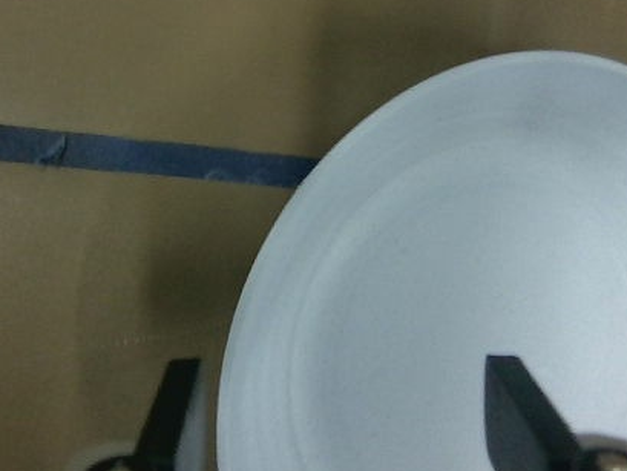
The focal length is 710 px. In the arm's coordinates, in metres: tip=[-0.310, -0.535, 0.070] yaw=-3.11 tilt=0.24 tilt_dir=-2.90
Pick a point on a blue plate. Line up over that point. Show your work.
Blue plate: pixel (296, 273)
Where the gripper would land: (286, 322)
Offset right in the image ≈ 0.003 m
Offset up in the image ≈ 0.015 m
Image right, in the arm's axes = (cos(yaw), sin(yaw)) = (cos(-3.11), sin(-3.11)) = (-1.000, -0.032)
Image up, in the arm's axes = (-sin(yaw), cos(yaw)) = (0.032, -1.000)
Move = offset right · image right + offset up · image up = 0.003 · (-1.000, -0.032) + 0.015 · (0.032, -1.000) = (-0.003, -0.015) m
Goal = tip + move = (-0.310, -0.535) + (-0.003, -0.015) = (-0.313, -0.550) m
Distance to move = √((-0.003)² + (-0.015)²) = 0.015 m
Lined up before moving (within 0.02 m)? 0.015 < 0.02, so yes
